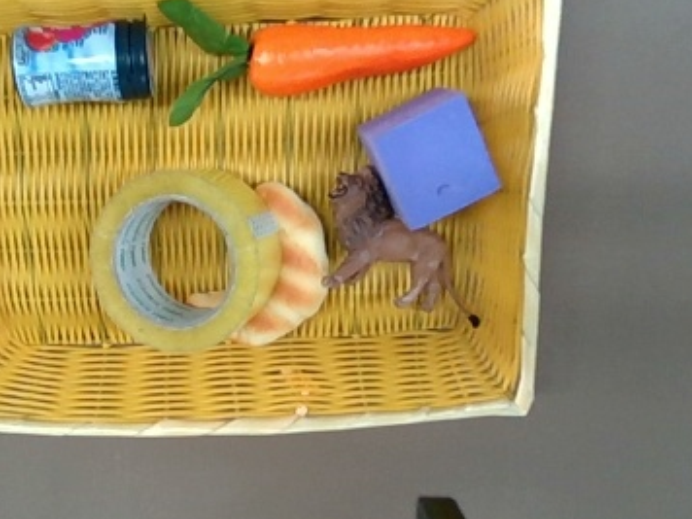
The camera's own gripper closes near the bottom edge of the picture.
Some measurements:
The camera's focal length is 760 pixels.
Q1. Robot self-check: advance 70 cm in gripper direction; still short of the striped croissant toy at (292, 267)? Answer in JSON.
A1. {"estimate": false}

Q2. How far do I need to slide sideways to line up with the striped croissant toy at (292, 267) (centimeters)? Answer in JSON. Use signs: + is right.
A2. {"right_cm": 4.0}

